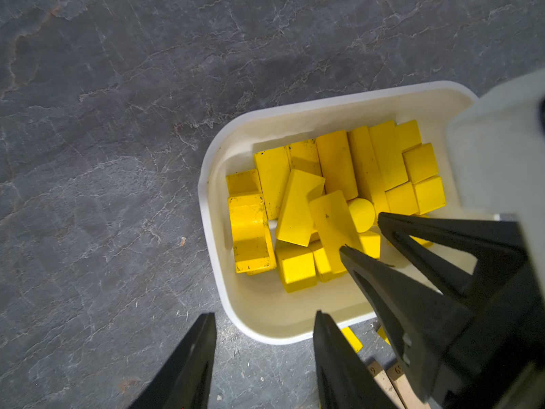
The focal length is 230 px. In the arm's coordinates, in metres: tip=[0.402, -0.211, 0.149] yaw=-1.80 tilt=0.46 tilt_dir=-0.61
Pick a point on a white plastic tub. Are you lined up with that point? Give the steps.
White plastic tub: at (272, 316)
Spot straight below the gripper: (242, 261)
Offset right in the picture ≈ 0.025 m
Offset up in the picture ≈ -0.045 m
Picture right, in the arm's axes = (cos(yaw), sin(yaw)) = (cos(-1.80), sin(-1.80)) = (-0.227, -0.974)
Picture up, in the arm's axes = (-sin(yaw), cos(yaw)) = (0.974, -0.227)
Move = offset right × picture right + offset up × picture up = 0.025 × (-0.227, -0.974) + (-0.045) × (0.974, -0.227) = (-0.050, -0.014) m
New position = tip + move = (0.402, -0.211) + (-0.050, -0.014) = (0.352, -0.225) m
Length of the move = √((-0.050)² + (-0.014)²) = 0.052 m
Lined up (within 0.02 m)? 0.052 ≥ 0.02, so no
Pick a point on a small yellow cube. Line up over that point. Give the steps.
Small yellow cube: at (401, 199)
Spot straight below the gripper: (242, 261)
Offset right in the picture ≈ 0.154 m
Offset up in the picture ≈ 0.045 m
Picture right, in the arm's axes = (cos(yaw), sin(yaw)) = (cos(-1.80), sin(-1.80)) = (-0.227, -0.974)
Picture up, in the arm's axes = (-sin(yaw), cos(yaw)) = (0.974, -0.227)
Move = offset right × picture right + offset up × picture up = 0.154 × (-0.227, -0.974) + 0.045 × (0.974, -0.227) = (0.009, -0.160) m
New position = tip + move = (0.402, -0.211) + (0.009, -0.160) = (0.411, -0.371) m
Length of the move = √(0.009² + (-0.160)²) = 0.160 m
Lined up before moving (within 0.02 m)? 0.160 ≥ 0.02, so no
